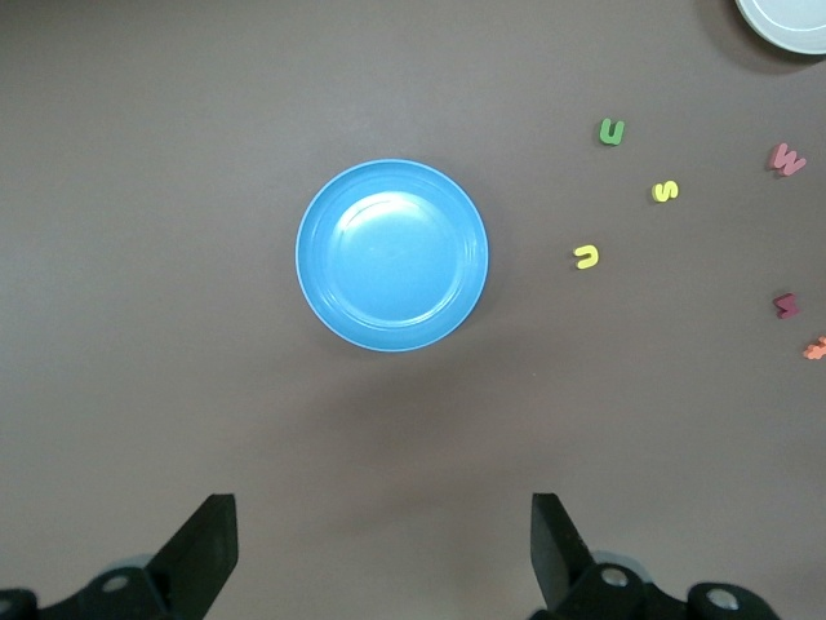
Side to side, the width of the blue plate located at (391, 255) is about 19.6 centimetres.
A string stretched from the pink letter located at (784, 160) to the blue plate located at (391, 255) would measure 43.1 centimetres.
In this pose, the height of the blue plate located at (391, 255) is 1.8 centimetres.
